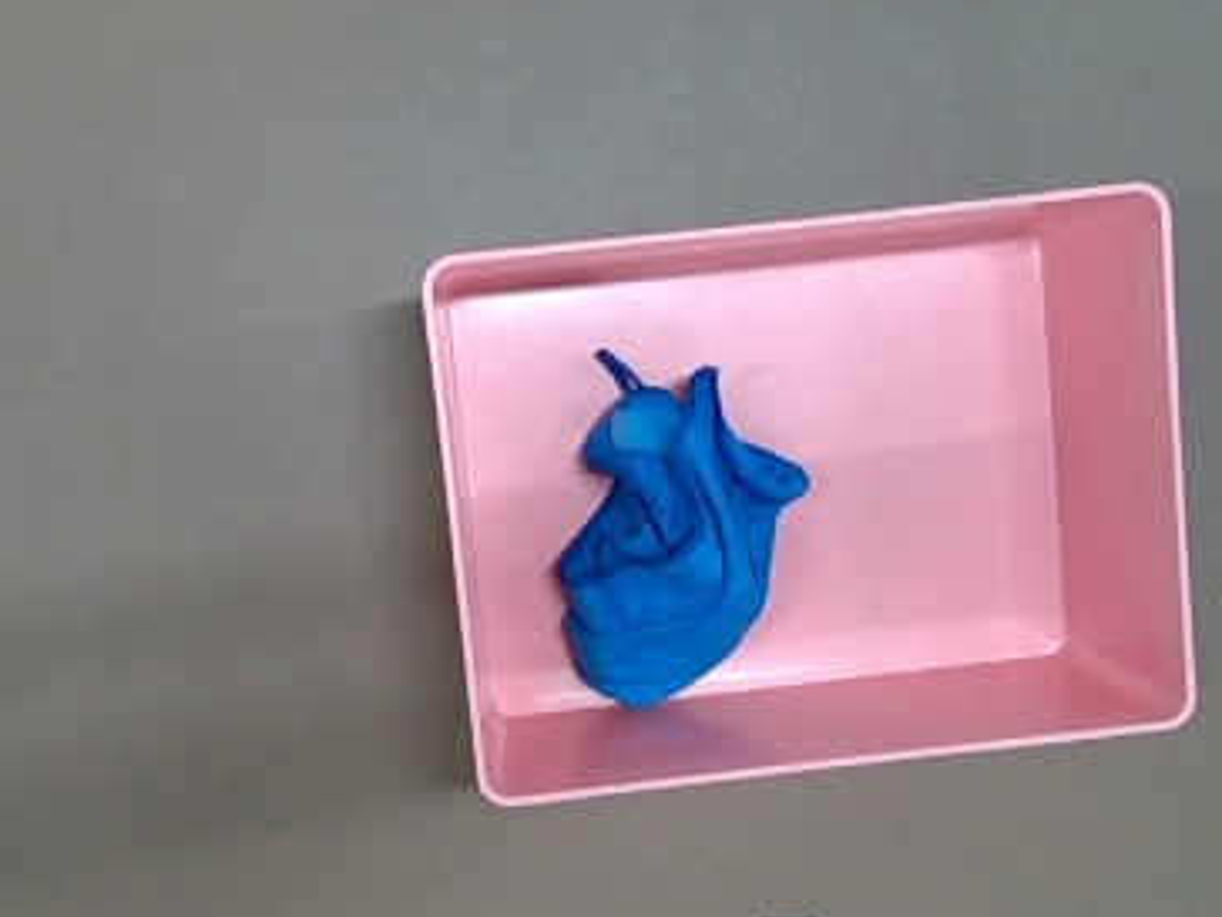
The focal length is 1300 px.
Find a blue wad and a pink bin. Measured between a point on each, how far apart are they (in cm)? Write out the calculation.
Blue wad: at (666, 572), depth ≈ 62.2 cm
Pink bin: at (965, 367), depth ≈ 65.2 cm
Offset across the image ≈ 18.5 cm
Depth offset = 65.2 - 62.2 = 3.0 cm
Distance = sqrt(offset across the image^2 + depth offset^2) = sqrt(18.5^2 + 3.0^2) = 18.7 cm
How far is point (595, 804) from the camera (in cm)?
67.2
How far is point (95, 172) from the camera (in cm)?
63.6
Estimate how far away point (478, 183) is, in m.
0.639
